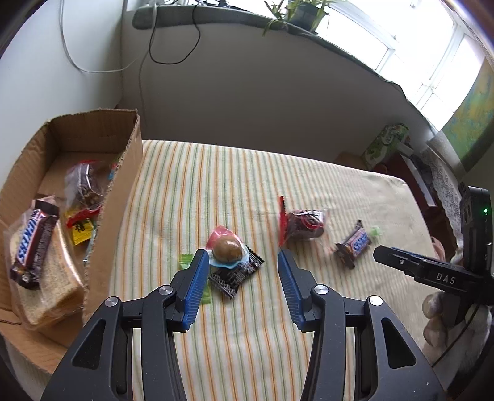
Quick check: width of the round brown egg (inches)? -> 1.0 in
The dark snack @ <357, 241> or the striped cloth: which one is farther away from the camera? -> The dark snack
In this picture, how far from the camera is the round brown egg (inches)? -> 6.4 in
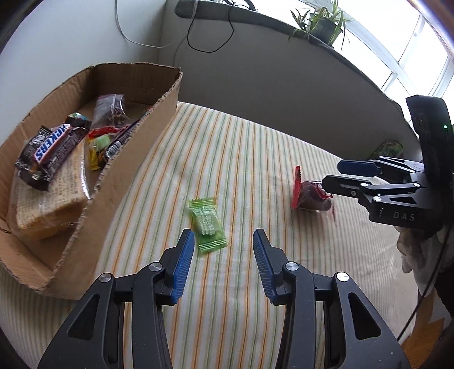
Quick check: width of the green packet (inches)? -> 0.8 in
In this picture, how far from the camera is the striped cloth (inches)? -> 4.2 in
